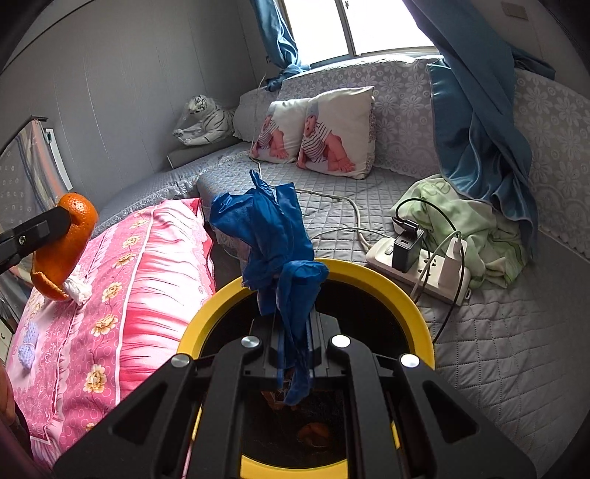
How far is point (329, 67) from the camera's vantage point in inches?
37.11

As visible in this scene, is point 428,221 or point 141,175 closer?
point 428,221

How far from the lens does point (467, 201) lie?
366 millimetres

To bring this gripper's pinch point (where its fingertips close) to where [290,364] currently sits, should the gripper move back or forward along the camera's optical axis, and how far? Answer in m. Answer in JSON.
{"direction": "back", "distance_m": 0.037}

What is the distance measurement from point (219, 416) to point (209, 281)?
1.461ft

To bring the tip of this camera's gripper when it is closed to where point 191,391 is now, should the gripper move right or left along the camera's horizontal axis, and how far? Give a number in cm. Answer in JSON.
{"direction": "left", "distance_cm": 3.6}

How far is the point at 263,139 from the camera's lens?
45.70 inches

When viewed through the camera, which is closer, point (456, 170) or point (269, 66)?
point (456, 170)

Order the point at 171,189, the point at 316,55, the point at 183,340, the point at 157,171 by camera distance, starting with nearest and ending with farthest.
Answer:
the point at 183,340, the point at 171,189, the point at 316,55, the point at 157,171

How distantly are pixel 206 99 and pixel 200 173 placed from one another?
943 mm

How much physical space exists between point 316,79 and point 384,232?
3.391 feet

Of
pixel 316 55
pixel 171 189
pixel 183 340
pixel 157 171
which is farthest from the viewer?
pixel 157 171

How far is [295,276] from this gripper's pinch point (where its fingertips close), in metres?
0.041

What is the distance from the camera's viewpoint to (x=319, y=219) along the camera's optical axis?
1.887 ft

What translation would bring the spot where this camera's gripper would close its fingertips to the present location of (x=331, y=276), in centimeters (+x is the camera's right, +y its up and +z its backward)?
(4.6, -1.2, -15.8)

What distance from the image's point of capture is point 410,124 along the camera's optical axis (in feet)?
2.172

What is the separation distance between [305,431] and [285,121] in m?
1.223

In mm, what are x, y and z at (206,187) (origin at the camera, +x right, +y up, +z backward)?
(-442, 260, -1052)

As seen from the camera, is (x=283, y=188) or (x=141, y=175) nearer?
(x=283, y=188)

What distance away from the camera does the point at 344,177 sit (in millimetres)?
804

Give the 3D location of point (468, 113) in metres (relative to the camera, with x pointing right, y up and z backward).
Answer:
(0.478, 0.346, -0.410)

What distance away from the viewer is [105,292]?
279 mm

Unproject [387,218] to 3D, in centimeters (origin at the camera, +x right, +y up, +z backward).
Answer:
(22.8, 5.1, -52.8)

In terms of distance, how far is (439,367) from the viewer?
21.8 centimetres

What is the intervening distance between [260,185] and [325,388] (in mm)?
97

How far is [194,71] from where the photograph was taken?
1.685m

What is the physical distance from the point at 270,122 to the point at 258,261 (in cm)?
122.9
